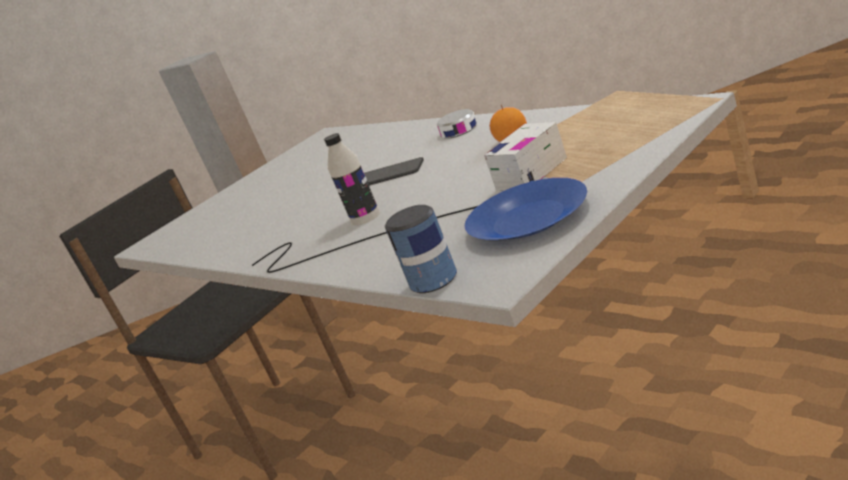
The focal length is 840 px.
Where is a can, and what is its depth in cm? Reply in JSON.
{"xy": [421, 248], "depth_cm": 116.6}
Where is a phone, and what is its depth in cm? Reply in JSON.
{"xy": [394, 171], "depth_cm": 172.9}
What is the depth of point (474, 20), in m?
3.754
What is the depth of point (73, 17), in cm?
351.2
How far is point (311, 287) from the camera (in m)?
1.389
